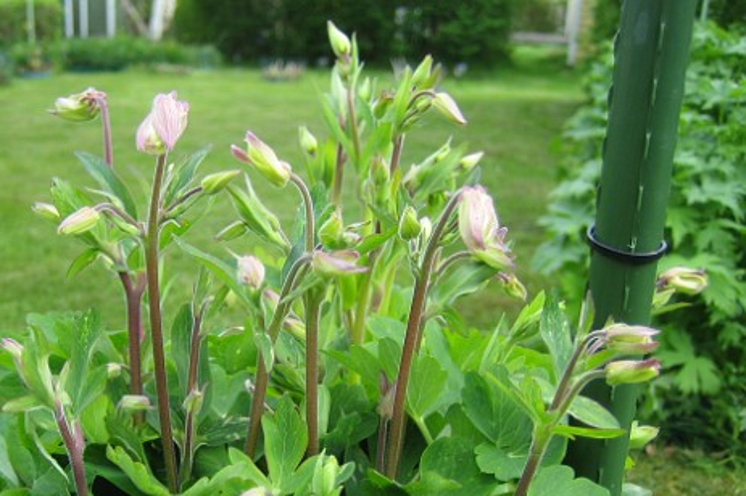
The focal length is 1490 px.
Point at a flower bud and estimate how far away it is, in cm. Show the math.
Location: (482, 229)
Edges: (464, 189), (500, 269)
Apparent span = √((500 − 464)² + (269 − 189)²) = 88 px
Real span ≈ 3.2 cm
Depth = focal length × real span / apparent span = 1490 × 3.2 / 88 = 54.2 cm
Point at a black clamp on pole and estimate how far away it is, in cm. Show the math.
Location: (624, 253)
Edges: (587, 242), (661, 256)
Apparent span = √((661 − 587)² + (256 − 242)²) = 75 px
Real span ≈ 3.3 cm
Depth = focal length × real span / apparent span = 1490 × 3.3 / 75 = 65.6 cm
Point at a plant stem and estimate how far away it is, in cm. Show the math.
Location: (158, 326)
Edges: (158, 158), (174, 490)
Apparent span = √((174 − 158)² + (490 − 158)²) = 332 px
Real span ≈ 13.2 cm
Depth = focal length × real span / apparent span = 1490 × 13.2 / 332 = 59.2 cm
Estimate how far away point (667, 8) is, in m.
0.610
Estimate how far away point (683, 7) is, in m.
0.611
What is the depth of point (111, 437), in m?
0.636
